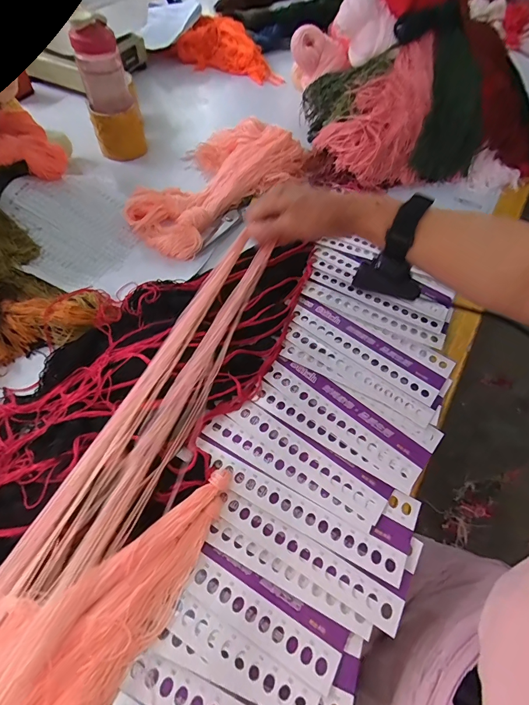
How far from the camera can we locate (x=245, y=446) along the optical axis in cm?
40.4

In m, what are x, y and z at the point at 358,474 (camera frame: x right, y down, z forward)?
(0.098, 0.128, 0.389)

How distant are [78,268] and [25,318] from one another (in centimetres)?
11.0

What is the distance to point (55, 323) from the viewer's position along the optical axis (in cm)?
45.8

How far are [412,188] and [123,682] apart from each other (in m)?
0.795

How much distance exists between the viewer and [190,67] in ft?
3.072

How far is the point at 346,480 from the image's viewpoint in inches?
15.18

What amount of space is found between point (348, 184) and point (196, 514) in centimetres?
58.5

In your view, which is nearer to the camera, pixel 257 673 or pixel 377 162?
pixel 257 673

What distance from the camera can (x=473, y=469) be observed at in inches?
45.24

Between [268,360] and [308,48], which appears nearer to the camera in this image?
[268,360]

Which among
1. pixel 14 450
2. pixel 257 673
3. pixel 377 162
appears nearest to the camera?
pixel 257 673

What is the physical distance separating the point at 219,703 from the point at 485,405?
4.010ft

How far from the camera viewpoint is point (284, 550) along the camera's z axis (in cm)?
34.8

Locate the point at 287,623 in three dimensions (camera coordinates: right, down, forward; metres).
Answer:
(0.020, 0.233, 0.318)

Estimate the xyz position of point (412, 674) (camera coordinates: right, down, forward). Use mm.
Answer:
(129, 280, 322)

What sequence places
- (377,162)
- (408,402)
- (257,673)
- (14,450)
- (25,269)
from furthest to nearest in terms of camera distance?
1. (377,162)
2. (25,269)
3. (408,402)
4. (14,450)
5. (257,673)

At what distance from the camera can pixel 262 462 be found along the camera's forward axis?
0.394m

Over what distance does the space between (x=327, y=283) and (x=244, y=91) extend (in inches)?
26.64

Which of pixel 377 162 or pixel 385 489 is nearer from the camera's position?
pixel 385 489

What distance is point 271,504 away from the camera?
36.8 cm

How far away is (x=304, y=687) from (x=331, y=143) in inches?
29.40

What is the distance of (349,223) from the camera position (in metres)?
0.411
